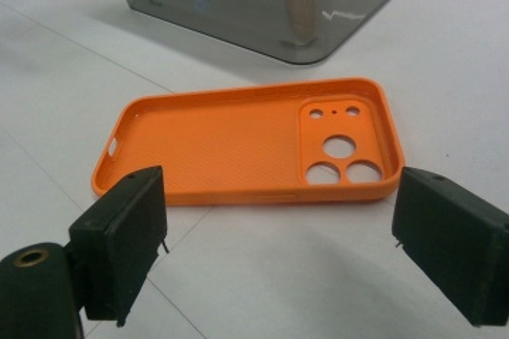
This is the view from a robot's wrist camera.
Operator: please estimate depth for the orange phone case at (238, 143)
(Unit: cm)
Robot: ~16.9 centimetres.
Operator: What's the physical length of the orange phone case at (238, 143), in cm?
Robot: ~15.8 centimetres.
